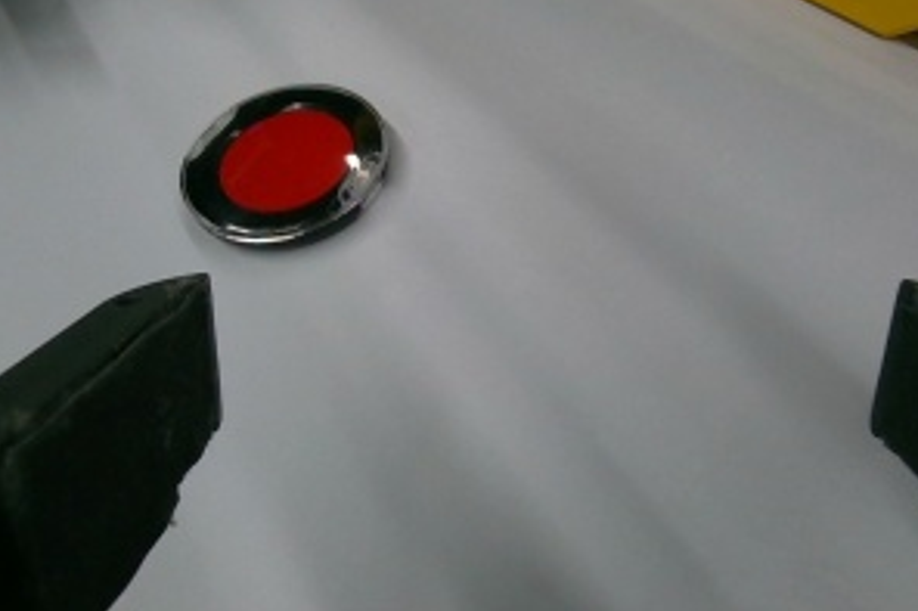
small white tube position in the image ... Not in the image
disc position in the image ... (286, 162)
